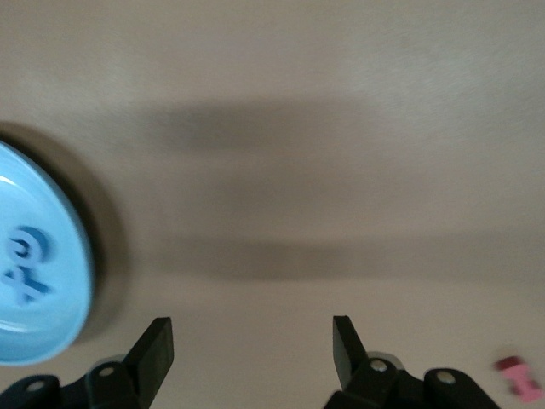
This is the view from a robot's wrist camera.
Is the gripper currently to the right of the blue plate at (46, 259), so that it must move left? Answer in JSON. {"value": true}
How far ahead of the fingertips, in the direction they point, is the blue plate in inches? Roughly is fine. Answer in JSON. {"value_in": 4}
